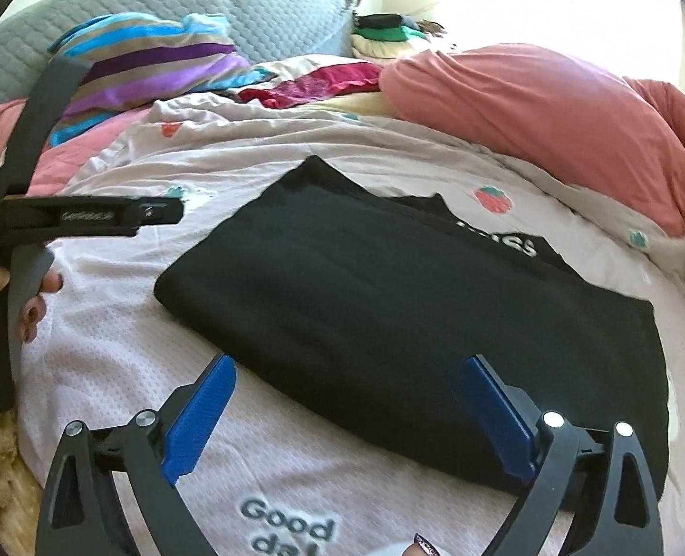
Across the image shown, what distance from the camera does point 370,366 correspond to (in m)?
0.149

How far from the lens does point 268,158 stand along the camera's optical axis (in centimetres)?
38.5

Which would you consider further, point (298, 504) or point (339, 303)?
point (339, 303)

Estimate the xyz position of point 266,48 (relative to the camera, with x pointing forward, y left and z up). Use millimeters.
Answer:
(919, 328, 966)

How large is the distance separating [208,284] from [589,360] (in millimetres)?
290

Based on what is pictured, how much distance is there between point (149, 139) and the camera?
0.417 metres

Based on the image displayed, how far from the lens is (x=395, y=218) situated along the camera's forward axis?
0.271 meters

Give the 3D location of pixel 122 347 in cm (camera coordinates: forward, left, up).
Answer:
(15.4, 15.1, -4.7)

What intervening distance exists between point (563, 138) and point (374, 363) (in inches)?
17.89

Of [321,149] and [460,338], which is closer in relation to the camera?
[460,338]

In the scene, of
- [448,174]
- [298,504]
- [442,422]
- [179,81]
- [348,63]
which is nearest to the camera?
[298,504]

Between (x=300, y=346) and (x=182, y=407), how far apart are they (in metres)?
0.087

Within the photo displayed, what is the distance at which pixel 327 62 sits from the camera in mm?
806

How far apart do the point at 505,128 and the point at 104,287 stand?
1.876 feet

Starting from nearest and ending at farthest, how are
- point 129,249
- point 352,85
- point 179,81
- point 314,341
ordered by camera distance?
point 314,341 < point 129,249 < point 179,81 < point 352,85

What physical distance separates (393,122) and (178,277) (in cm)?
47.4

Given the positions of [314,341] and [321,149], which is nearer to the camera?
[314,341]

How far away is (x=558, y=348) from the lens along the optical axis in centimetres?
16.8

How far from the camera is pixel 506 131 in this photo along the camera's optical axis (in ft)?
1.262

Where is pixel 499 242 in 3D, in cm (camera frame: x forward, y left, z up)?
(25.7, -15.4, 3.5)

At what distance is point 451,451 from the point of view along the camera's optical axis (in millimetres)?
123

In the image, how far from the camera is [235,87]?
636mm

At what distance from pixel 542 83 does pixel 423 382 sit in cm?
49.1
